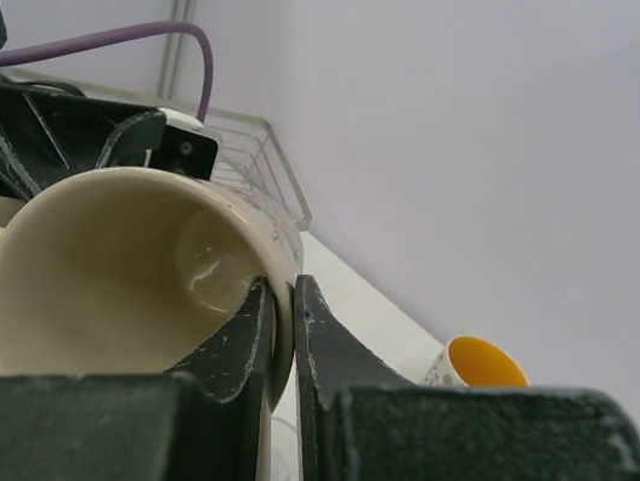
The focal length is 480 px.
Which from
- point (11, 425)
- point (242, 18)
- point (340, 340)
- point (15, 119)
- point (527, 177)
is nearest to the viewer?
point (11, 425)

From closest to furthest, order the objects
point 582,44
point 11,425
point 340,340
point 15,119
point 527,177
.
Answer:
point 11,425 < point 340,340 < point 15,119 < point 582,44 < point 527,177

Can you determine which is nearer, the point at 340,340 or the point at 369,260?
the point at 340,340

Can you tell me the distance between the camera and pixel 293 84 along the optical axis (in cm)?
73.8

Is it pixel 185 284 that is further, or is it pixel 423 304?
pixel 423 304

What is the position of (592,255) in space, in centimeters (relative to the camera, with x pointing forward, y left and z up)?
(53.2, -29.8, -1.6)

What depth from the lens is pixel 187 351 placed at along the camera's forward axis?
0.187 metres

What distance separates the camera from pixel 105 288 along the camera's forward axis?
0.566 ft

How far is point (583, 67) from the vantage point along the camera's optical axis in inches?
19.47

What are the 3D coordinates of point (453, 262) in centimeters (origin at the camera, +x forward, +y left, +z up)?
(63.9, -17.6, -2.9)

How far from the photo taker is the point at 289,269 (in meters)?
0.140

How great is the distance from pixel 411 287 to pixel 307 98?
1.061 ft

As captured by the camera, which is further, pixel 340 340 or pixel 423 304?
pixel 423 304

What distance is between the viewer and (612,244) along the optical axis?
517 millimetres

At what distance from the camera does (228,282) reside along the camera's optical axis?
211 mm

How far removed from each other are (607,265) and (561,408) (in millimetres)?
572

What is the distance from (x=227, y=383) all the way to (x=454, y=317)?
0.620 metres

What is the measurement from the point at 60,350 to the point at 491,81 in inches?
21.25

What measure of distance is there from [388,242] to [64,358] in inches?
22.61

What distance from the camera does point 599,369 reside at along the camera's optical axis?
556mm

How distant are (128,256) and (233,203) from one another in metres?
0.074

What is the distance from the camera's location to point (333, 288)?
26.84 inches

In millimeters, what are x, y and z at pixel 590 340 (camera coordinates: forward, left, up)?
(554, -308, -114)
